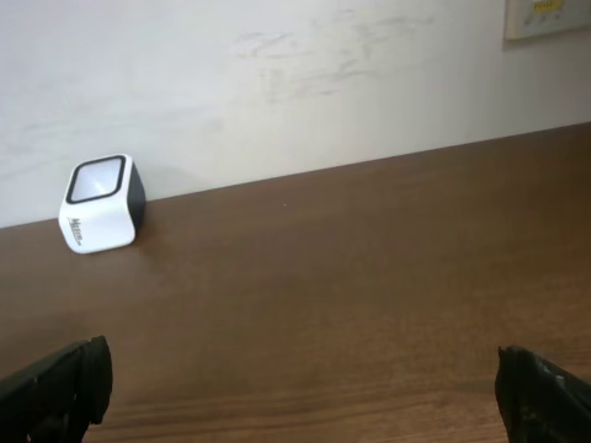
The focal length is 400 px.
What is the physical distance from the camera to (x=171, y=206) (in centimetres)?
60.2

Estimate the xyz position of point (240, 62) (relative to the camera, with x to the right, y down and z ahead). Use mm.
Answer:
(-75, -218, 545)

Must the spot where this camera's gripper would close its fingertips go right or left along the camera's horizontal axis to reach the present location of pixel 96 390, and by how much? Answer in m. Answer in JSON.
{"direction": "left", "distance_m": 0.047}

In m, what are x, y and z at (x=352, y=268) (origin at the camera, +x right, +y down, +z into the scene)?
(0.056, 0.047, 0.396)

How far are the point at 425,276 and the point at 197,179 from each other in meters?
0.395

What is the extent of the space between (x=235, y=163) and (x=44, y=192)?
309mm

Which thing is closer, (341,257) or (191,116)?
(341,257)

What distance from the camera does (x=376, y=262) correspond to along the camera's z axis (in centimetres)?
39.9

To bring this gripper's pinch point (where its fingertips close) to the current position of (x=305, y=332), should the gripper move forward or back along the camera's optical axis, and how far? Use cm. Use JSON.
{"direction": "forward", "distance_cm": 23.9}

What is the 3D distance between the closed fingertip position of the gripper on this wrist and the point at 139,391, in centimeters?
26.4

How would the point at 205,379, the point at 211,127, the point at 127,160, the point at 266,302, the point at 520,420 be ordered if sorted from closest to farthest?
the point at 520,420, the point at 205,379, the point at 266,302, the point at 127,160, the point at 211,127

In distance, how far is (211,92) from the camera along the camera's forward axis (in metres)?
0.563

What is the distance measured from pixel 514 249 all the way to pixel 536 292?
0.062 m

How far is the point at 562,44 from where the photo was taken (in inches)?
21.83

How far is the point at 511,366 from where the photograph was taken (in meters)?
0.089

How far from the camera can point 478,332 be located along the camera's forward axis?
11.90 inches

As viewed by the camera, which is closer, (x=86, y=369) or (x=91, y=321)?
(x=86, y=369)

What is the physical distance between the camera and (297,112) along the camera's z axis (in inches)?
22.91

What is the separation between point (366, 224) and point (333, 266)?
0.083 meters

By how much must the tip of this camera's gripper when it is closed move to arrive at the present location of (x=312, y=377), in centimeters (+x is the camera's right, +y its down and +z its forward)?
(1.3, 8.0, 19.8)

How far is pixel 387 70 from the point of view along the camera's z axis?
1.834 ft

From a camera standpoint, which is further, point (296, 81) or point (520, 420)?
point (296, 81)

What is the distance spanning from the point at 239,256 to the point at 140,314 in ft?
0.391

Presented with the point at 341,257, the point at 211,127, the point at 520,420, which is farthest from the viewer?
the point at 211,127

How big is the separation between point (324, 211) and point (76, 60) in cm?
39.1

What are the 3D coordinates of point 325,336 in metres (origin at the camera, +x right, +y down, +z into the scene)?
(0.025, 0.094, 0.326)

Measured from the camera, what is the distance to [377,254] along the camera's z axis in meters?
0.411
